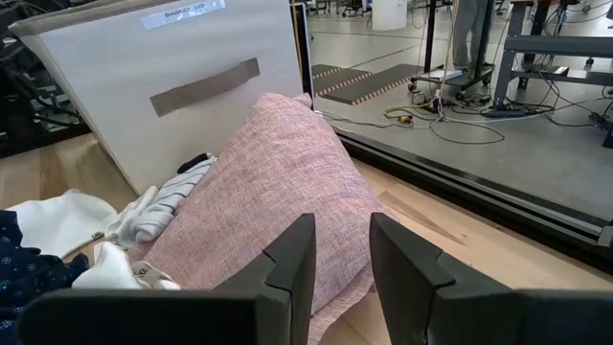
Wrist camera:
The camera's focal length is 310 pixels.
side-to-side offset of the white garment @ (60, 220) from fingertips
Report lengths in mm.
About 293 millimeters to the left.
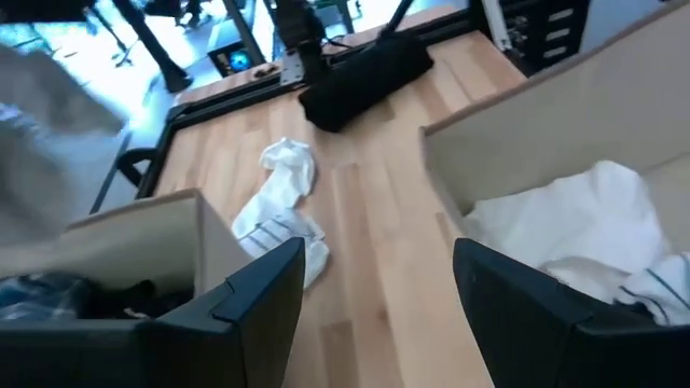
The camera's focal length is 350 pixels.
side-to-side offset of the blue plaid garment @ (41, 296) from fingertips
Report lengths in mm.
About 275 millimeters to the left.
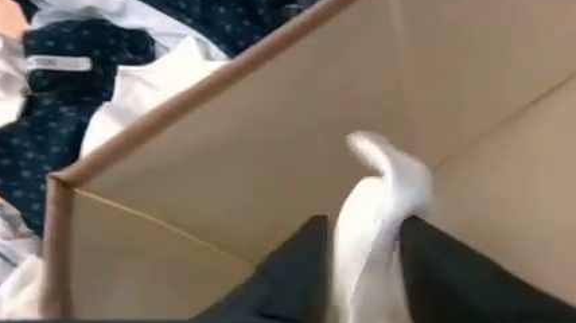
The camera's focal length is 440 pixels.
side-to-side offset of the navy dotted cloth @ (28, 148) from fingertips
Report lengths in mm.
About 233 millimeters to the left.
